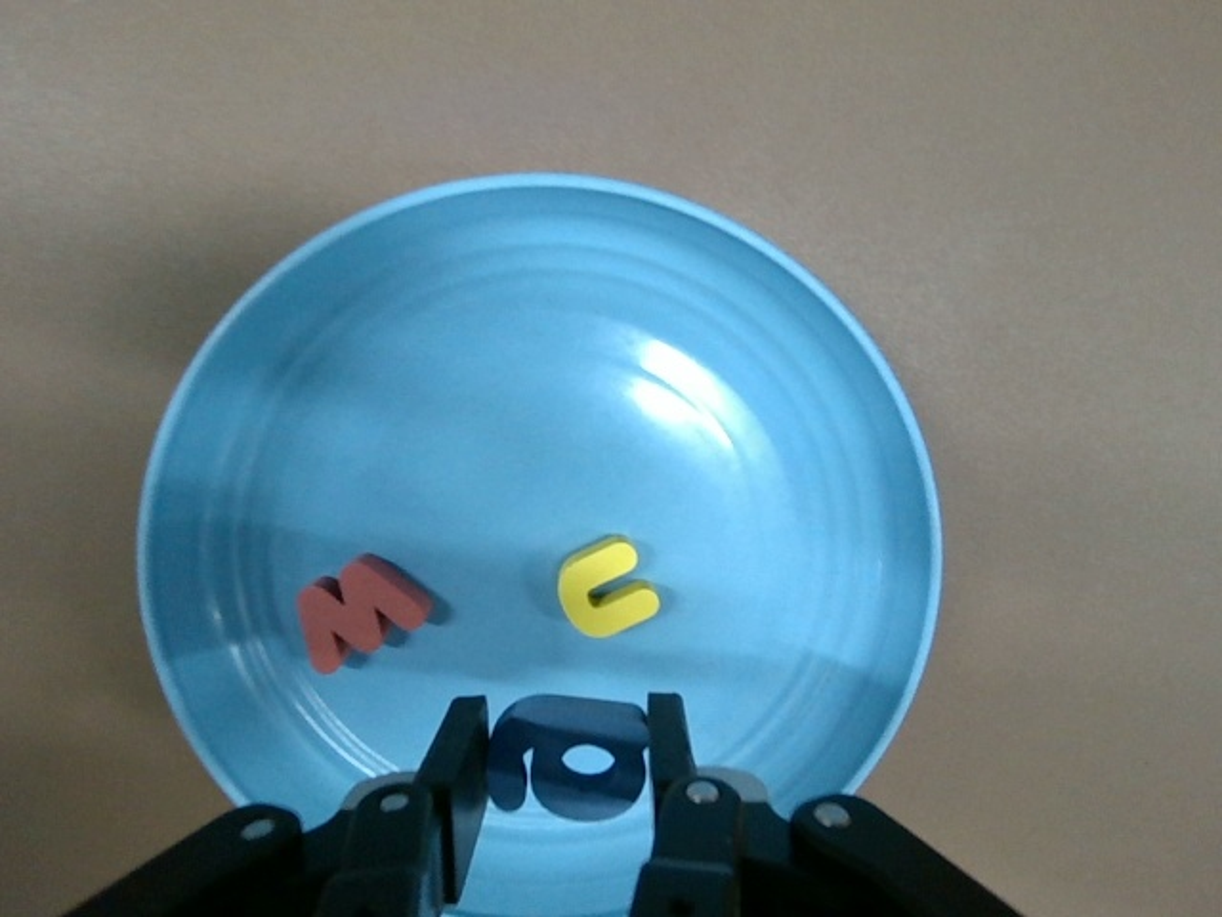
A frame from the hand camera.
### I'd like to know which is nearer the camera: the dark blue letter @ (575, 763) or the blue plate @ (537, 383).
dark blue letter

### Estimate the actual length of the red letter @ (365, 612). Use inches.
1.3

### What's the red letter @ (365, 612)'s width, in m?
0.023

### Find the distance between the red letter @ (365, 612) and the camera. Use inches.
7.7

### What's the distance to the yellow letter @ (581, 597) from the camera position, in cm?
19.6

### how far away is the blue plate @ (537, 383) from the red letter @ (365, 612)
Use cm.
7.6

